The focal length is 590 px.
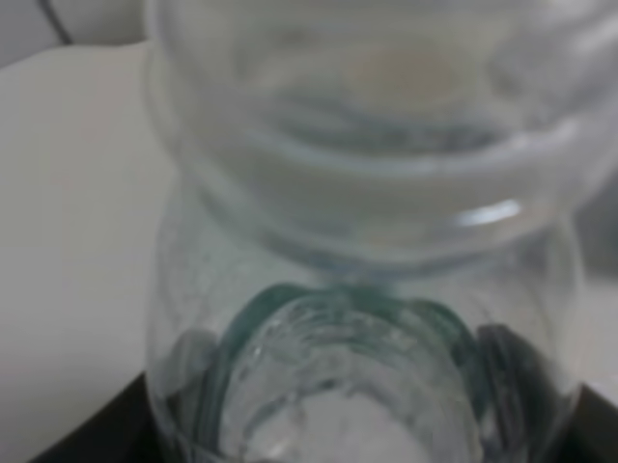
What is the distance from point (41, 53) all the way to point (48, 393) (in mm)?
199

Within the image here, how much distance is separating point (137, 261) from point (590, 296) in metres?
0.20

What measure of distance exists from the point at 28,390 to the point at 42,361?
0.041 ft

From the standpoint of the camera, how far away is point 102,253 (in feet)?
0.89

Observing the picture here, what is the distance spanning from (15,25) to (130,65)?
0.06 meters

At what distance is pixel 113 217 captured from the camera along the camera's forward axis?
0.28 m

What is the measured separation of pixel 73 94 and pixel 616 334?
11.37 inches

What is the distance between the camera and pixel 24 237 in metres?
0.28

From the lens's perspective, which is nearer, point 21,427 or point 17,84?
point 21,427

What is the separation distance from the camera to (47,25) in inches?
12.92

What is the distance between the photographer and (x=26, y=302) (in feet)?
0.86

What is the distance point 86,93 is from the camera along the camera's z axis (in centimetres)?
32.2

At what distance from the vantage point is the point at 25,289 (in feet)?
0.87

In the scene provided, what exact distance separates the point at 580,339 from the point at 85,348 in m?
0.20

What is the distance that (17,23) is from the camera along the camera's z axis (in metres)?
0.32

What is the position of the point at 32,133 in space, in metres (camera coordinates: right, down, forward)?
(-0.144, -0.049, 0.310)

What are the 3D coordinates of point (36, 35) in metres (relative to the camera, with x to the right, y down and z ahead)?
(-0.151, -0.107, 0.330)

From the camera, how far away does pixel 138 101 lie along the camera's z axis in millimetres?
316

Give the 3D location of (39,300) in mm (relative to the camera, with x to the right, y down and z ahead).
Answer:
(-119, 32, 262)
